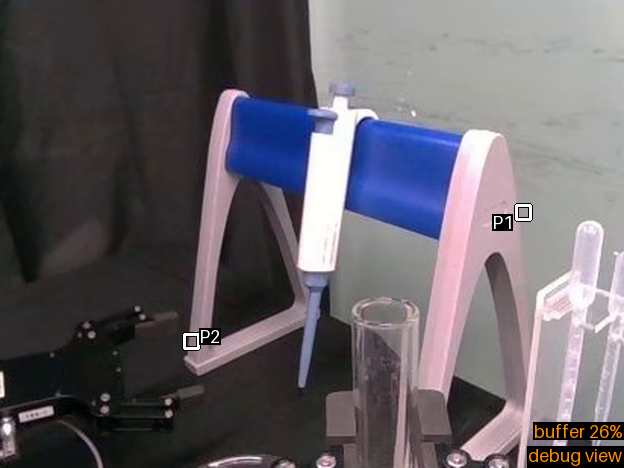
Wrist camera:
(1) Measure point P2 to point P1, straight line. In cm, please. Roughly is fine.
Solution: 47
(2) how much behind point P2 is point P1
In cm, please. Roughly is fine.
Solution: 18
